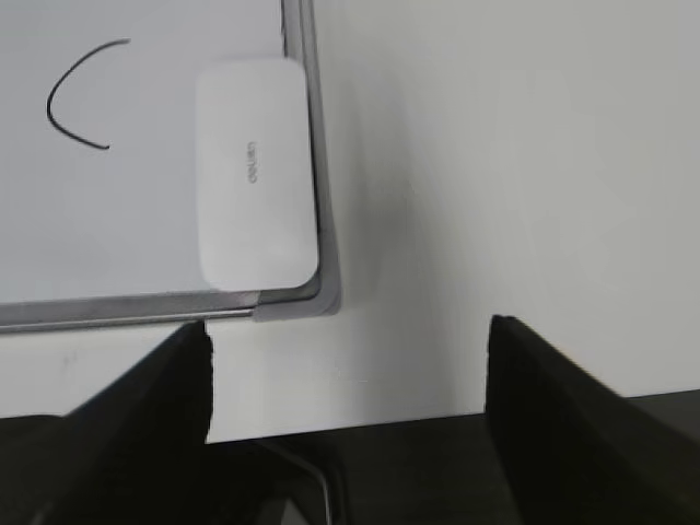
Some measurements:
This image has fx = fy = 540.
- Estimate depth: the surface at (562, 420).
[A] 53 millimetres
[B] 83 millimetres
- [B]
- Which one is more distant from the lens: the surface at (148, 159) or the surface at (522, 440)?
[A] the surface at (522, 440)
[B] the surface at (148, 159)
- [B]
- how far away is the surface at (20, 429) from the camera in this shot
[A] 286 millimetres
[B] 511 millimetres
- [A]
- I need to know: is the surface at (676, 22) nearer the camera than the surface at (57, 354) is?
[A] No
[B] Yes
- [A]
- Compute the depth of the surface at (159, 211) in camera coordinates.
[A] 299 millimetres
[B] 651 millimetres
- [A]
